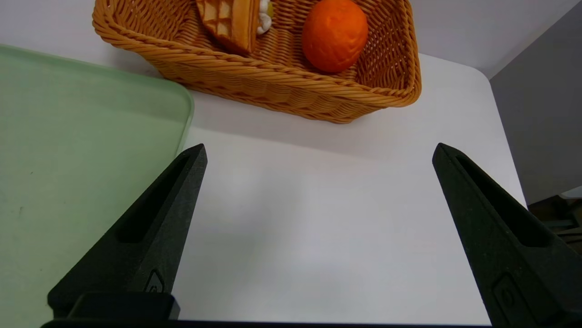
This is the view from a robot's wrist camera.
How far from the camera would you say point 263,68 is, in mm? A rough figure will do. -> 248 mm.
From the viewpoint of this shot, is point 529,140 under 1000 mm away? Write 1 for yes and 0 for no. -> 1
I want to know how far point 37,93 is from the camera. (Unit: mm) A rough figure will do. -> 283 mm.
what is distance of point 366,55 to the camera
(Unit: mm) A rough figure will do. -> 376 mm.
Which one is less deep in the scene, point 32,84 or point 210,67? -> Point 210,67.
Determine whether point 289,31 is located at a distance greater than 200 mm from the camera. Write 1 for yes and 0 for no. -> 1
